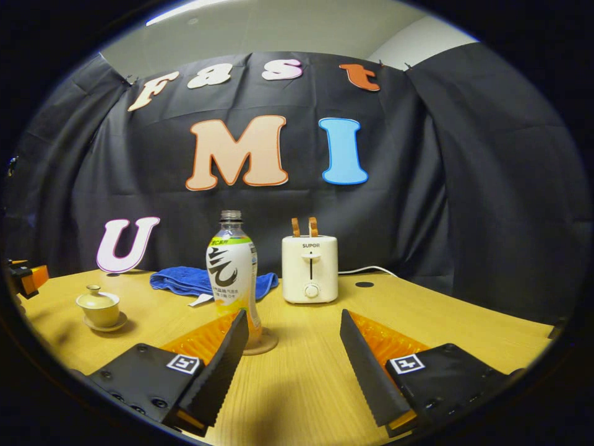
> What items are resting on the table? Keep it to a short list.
A drink bottle, toaster, lidded cup with saucer, blue cloth, coasters and a letter U
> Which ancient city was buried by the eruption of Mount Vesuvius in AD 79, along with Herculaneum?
Pompeii
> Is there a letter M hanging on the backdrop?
Yes, there is.
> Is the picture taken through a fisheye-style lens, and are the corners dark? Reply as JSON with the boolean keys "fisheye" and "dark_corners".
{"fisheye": true, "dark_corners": true}
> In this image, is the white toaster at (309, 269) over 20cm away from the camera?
Yep
